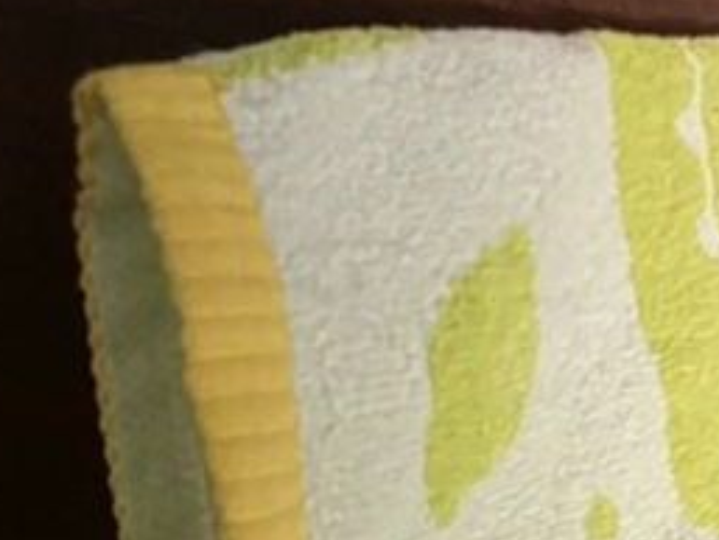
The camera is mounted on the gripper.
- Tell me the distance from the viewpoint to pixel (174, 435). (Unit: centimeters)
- 12.7 centimeters.
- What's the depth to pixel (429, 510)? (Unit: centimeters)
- 15.2 centimeters.
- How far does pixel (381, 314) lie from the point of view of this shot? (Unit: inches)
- 5.8 inches.
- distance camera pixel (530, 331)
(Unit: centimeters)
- 16.0 centimeters.
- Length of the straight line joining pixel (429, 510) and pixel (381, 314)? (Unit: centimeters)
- 3.4 centimeters.
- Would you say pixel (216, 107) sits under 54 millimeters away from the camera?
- No.
